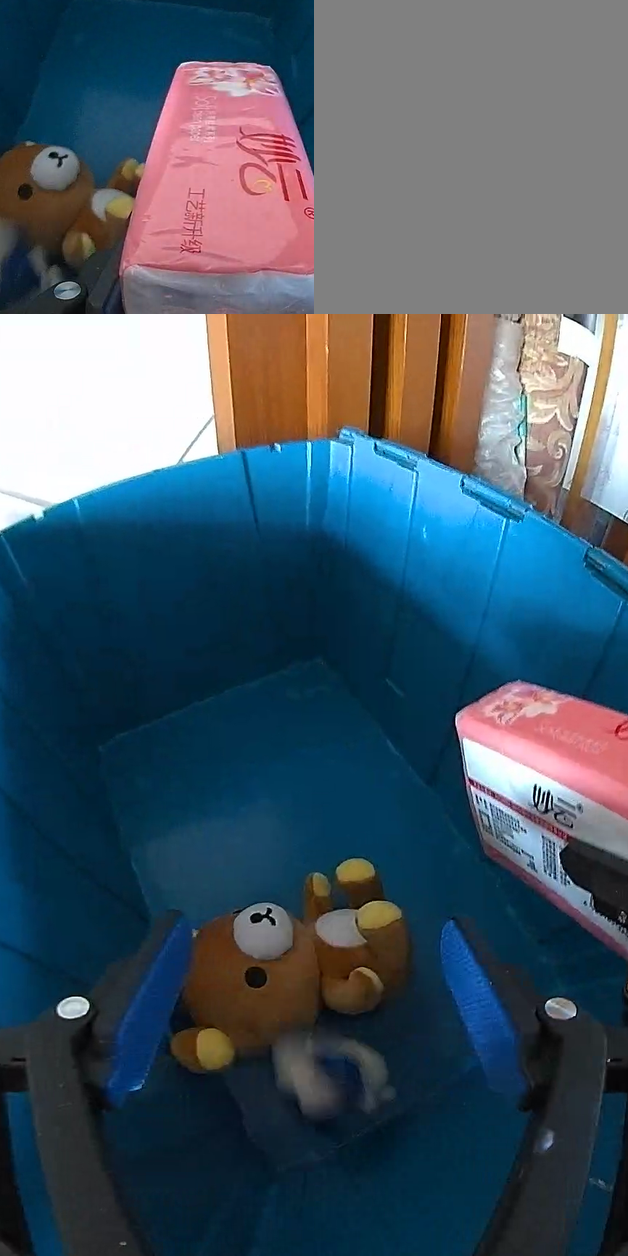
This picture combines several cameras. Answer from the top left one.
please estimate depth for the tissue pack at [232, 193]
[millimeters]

The tissue pack at [232, 193] sits about 92 millimeters away.

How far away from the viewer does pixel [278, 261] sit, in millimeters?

Roughly 72 millimeters from the viewpoint.

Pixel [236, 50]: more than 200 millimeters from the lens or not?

Yes.

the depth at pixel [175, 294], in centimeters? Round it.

Around 8 centimeters.

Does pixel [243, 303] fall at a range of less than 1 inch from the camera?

No.

